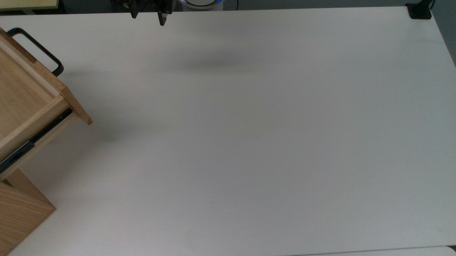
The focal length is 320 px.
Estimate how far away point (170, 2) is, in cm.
60.2
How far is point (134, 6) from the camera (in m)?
0.670
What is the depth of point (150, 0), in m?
0.606
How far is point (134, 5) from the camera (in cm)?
66.5
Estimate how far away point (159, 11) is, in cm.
63.3
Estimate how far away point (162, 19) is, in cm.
66.0
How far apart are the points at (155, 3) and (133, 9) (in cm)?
7.9
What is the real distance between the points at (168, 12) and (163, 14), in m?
0.023
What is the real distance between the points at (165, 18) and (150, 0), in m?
0.057
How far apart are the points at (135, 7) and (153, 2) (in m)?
0.086
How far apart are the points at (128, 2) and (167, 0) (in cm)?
9.4
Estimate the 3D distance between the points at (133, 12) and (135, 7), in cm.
1.3
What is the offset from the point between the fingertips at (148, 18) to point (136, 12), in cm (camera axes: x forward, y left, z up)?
0.0, 2.7, 1.3
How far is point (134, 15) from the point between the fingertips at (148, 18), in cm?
3.0
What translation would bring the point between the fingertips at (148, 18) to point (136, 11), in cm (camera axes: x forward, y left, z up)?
-0.1, 2.6, 1.5
